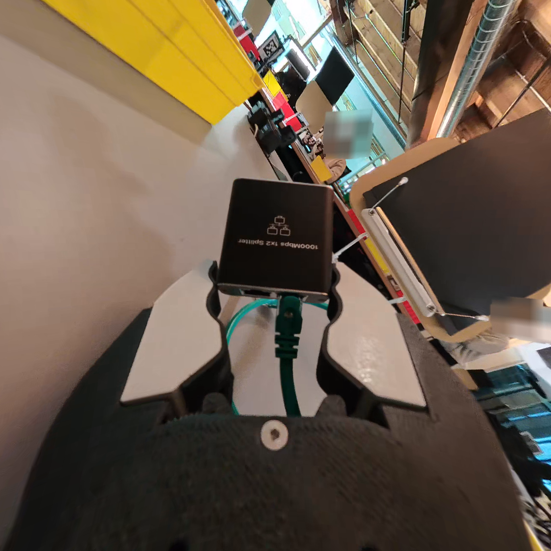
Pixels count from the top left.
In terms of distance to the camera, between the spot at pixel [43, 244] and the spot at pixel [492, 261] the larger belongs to the spot at pixel [492, 261].
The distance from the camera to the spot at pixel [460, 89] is 3.073 m.
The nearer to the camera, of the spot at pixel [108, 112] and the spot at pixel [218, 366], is the spot at pixel [218, 366].
